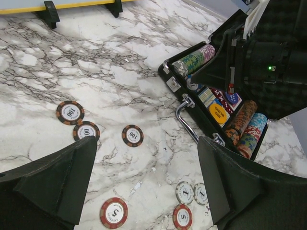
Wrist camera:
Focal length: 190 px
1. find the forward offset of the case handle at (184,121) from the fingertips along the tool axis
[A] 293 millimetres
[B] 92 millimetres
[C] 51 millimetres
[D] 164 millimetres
D
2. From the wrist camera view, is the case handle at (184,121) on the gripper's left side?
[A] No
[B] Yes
A
